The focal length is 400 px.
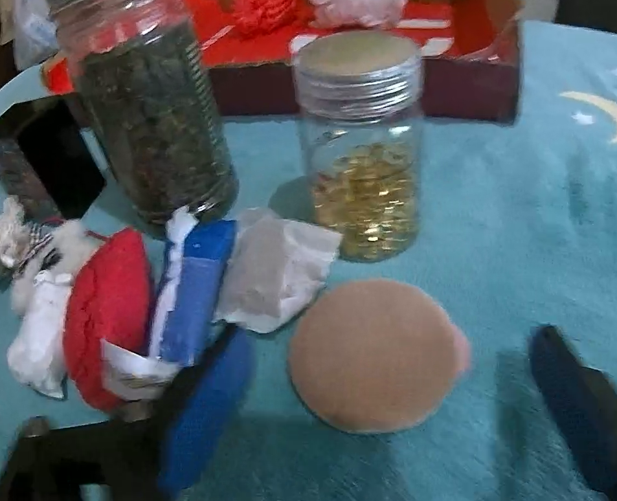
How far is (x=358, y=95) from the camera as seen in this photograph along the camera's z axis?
0.11 meters

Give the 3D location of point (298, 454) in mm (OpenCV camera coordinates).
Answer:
(-6, 62, 112)

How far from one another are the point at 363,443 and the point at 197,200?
0.12 m

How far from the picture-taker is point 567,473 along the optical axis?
0.09 meters

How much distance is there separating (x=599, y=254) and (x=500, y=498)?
107 mm

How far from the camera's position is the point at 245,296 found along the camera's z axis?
145 mm

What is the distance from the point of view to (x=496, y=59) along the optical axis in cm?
16.7

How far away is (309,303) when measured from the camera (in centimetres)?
14.2

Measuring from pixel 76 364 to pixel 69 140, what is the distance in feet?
0.45

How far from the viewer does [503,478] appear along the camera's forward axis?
93 millimetres

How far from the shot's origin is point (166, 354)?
0.13 m

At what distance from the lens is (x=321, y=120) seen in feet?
0.40

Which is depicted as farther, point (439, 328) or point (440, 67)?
point (440, 67)

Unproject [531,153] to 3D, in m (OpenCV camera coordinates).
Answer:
(0.116, -0.051, 0.182)

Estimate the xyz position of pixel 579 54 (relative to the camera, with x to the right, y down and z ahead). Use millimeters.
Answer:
(234, -175, 263)

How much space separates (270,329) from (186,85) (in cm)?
9.8

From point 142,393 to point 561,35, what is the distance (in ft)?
1.42

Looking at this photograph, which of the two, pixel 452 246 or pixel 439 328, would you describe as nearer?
pixel 439 328

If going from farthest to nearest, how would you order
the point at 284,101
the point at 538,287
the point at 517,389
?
1. the point at 284,101
2. the point at 538,287
3. the point at 517,389

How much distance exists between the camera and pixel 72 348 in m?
0.12

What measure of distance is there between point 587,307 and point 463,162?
97mm

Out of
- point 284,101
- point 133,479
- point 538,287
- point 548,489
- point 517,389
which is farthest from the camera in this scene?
point 284,101

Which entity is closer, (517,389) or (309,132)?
(517,389)
